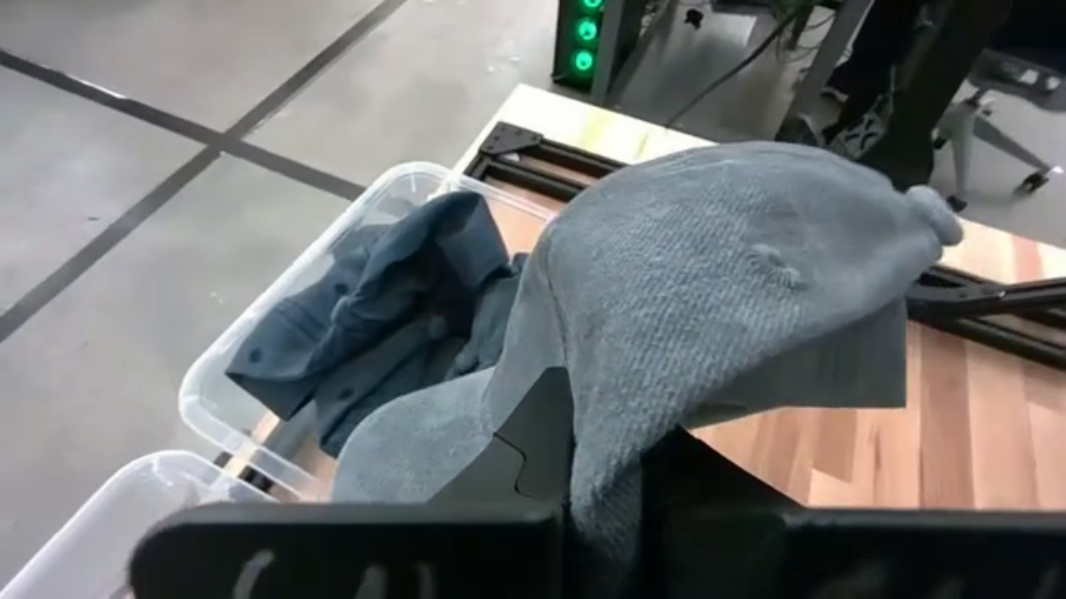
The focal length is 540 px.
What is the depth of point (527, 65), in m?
2.23
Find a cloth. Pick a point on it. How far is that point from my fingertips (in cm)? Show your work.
Where the fingertips would meet: pixel (586, 398), depth ≈ 11.0 cm
Cloth: pixel (360, 340), depth ≈ 32.7 cm
Ahead = object depth - fingertip depth = 32.7 - 11.0 = 21.7 cm
Right of the fingertips ≈ -11.7 cm
Down from the fingertips ≈ 0.3 cm
Straight-line distance = √(ahead² + right² + down²) = √(21.7² + (-11.7)² + 0.3²) = 24.7 cm
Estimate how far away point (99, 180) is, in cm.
176.1
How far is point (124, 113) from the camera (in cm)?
194.9
